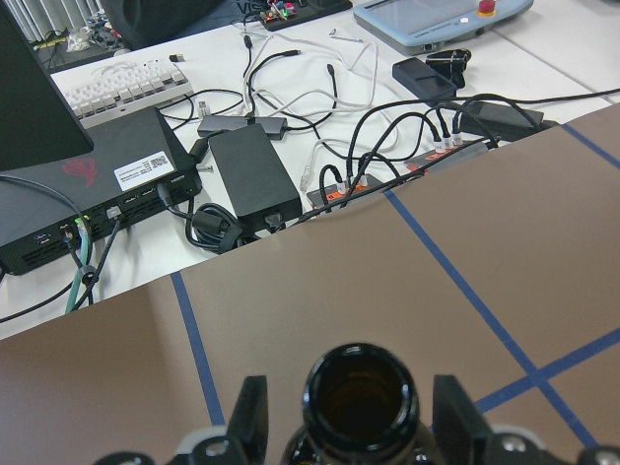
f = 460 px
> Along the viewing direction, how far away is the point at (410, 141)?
About 26.2 in.
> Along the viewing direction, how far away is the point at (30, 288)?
About 21.7 in.
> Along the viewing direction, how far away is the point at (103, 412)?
About 14.7 in.
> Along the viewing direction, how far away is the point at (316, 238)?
About 18.6 in.
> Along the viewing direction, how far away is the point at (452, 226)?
About 18.3 in.
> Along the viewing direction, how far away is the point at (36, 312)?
About 20.6 in.
